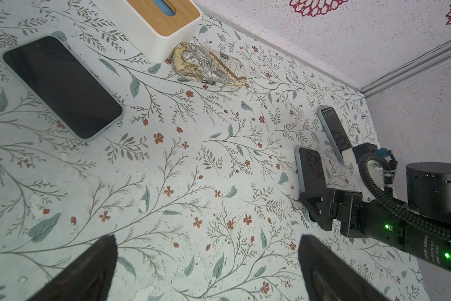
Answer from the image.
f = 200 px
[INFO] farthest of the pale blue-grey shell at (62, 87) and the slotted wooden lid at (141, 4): The slotted wooden lid.
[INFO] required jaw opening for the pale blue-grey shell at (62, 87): 7.0 cm.
